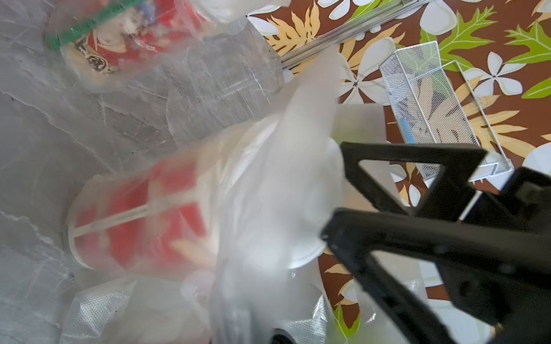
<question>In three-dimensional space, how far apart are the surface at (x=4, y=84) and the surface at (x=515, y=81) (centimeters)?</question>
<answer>about 84.9 centimeters</answer>
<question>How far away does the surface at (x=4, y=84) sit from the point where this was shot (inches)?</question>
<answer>about 7.6 inches</answer>
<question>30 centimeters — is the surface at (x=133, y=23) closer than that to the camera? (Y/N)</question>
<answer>Y</answer>
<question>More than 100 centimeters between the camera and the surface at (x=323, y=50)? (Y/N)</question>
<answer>N</answer>
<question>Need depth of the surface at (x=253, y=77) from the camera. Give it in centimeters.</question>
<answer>about 64.4 centimeters</answer>
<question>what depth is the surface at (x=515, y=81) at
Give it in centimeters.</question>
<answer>about 64.2 centimeters</answer>
